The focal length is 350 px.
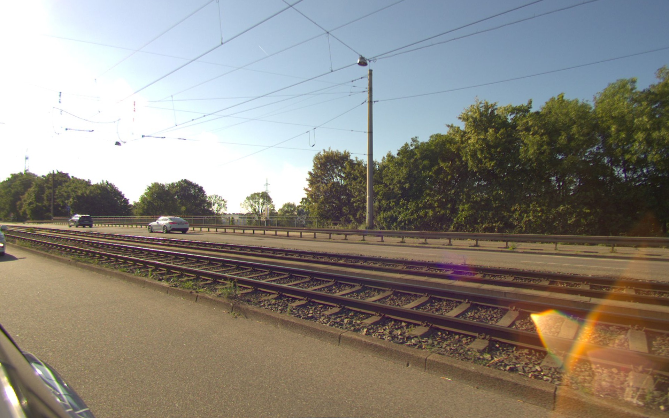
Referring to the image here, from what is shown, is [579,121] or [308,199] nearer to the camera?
[579,121]

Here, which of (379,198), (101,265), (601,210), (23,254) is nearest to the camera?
(101,265)

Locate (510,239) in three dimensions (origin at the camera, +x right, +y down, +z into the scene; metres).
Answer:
(8.47, 1.44, 16.22)

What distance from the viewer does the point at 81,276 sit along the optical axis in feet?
27.4

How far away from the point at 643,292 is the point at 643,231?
571 inches

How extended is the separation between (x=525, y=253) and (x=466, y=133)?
1119cm

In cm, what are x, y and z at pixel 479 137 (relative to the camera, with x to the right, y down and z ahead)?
(952, -431, 2203)

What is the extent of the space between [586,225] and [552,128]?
20.8 ft

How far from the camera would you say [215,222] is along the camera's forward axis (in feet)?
123

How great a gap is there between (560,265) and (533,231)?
9015mm

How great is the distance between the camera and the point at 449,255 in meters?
14.0

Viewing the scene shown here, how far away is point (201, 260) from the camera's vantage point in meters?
10.3

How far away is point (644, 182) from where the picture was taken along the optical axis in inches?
688

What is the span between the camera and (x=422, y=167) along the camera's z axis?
23160 mm

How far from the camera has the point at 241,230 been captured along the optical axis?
93.1 ft

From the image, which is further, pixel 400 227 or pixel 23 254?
pixel 400 227

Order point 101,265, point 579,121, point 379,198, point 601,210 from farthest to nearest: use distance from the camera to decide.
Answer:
point 379,198
point 579,121
point 601,210
point 101,265

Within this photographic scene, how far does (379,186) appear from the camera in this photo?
87.8ft

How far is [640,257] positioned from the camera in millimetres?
13286

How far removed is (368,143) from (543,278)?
64.8ft

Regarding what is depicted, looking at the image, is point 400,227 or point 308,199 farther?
point 308,199

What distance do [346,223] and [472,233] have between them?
11.8 meters

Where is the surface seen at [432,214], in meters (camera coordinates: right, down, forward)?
(6.66, 0.43, 22.35)
